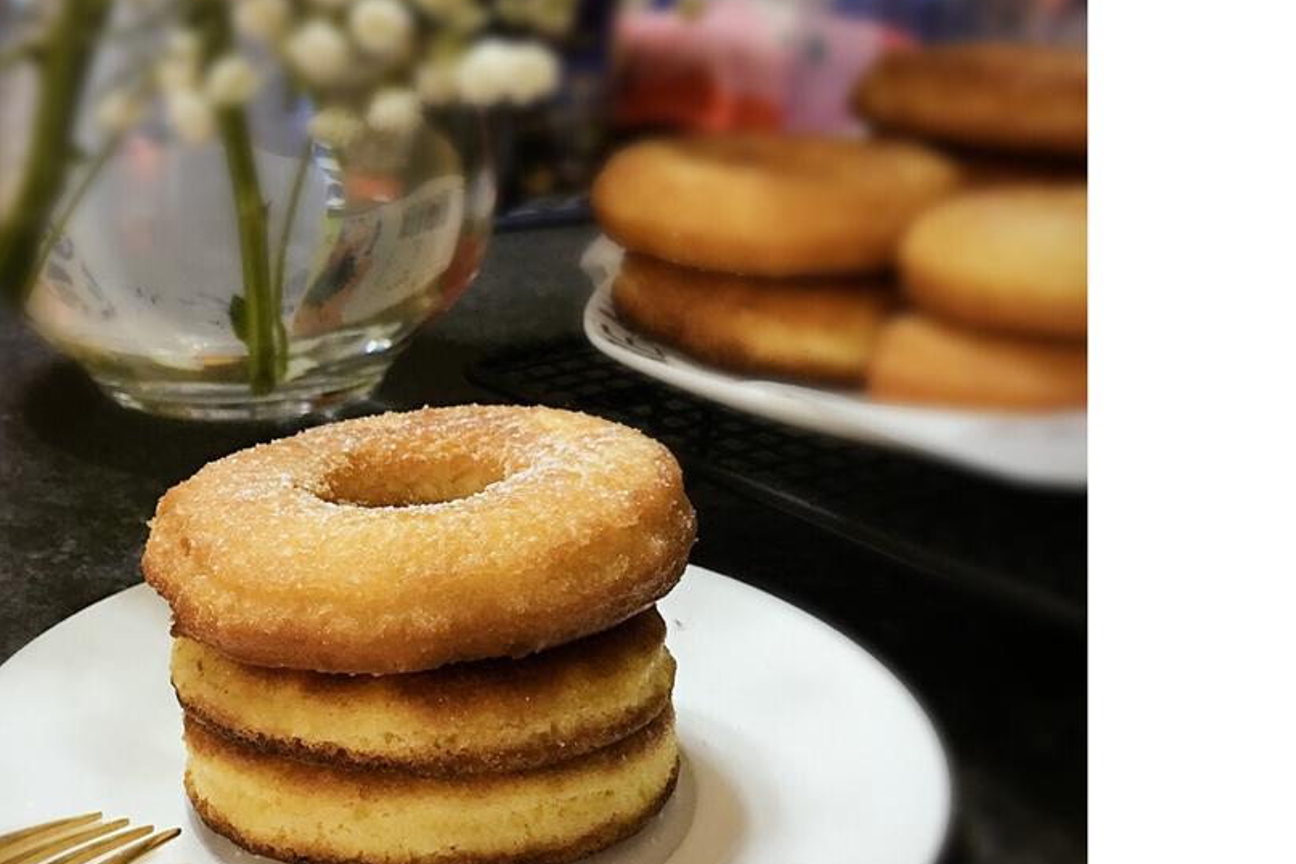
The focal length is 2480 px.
length (the sugared donut at (423, 542)):
8.5 cm.
the sugared donut at (423, 542) depth value:
38.2 cm.
